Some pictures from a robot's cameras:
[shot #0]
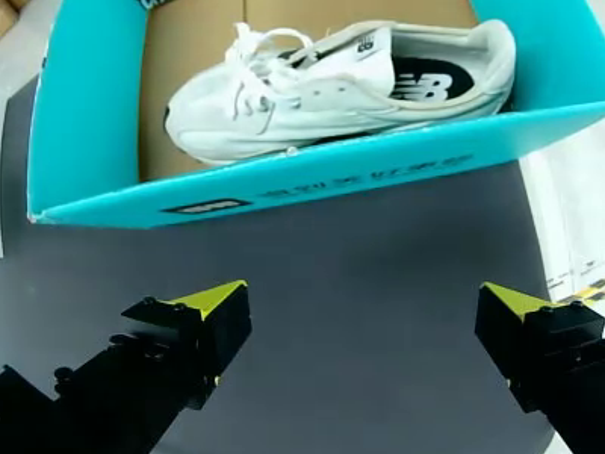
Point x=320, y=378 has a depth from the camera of 29.0 cm.
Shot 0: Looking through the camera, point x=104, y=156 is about 25.6 cm away.
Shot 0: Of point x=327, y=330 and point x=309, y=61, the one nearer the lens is point x=309, y=61.
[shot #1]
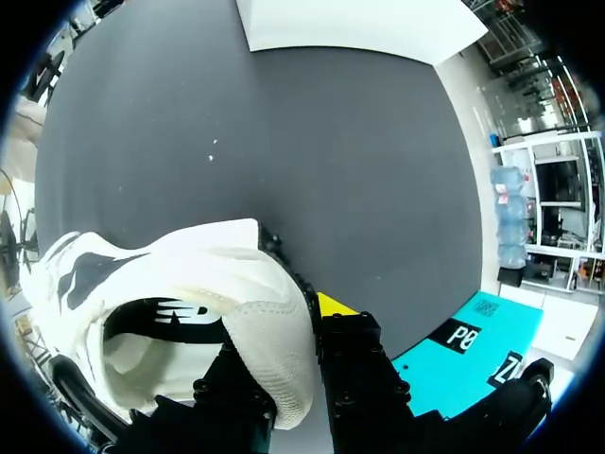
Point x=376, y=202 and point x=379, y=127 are 8.2 cm apart.
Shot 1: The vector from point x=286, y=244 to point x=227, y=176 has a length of 7.5 cm.
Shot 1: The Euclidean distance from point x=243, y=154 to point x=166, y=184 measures 7.3 cm.
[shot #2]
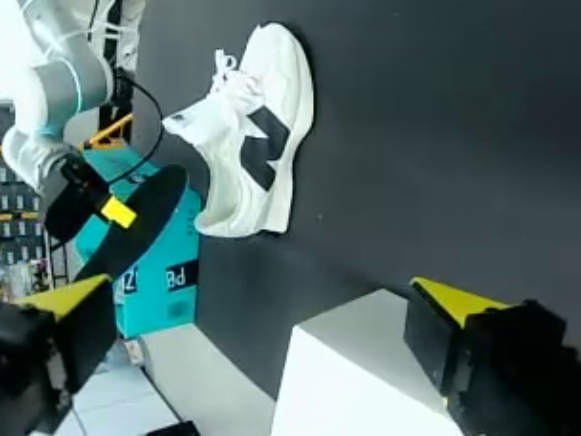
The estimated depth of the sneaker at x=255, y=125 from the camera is 48.2 cm.
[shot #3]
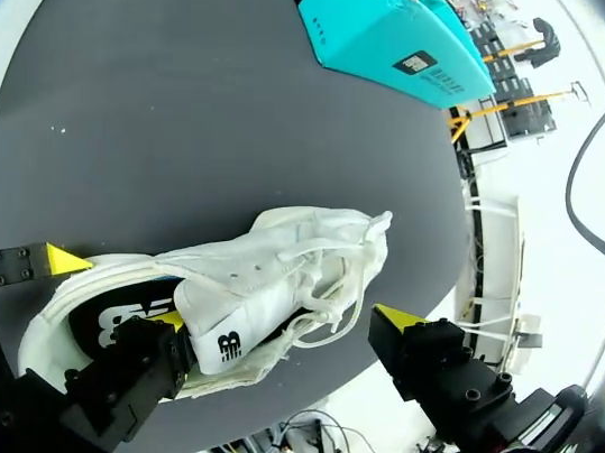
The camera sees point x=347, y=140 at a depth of 27.0 cm.
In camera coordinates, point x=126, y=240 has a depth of 14.6 cm.
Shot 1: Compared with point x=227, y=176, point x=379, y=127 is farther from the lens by 3.1 cm.
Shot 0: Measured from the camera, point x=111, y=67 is 26.1 cm away.
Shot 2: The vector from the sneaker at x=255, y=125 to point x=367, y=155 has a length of 14.3 cm.
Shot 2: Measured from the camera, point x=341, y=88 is 45.9 cm away.
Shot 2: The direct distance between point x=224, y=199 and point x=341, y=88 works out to 21.5 cm.
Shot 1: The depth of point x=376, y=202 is 18.5 cm.
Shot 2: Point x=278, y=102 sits 47.5 cm from the camera.
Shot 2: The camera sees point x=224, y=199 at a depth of 54.3 cm.
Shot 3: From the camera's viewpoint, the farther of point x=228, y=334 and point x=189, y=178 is point x=189, y=178.
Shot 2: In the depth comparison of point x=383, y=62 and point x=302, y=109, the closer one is point x=383, y=62.
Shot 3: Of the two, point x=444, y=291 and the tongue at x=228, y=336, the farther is point x=444, y=291.
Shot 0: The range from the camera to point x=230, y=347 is 10.6 cm.
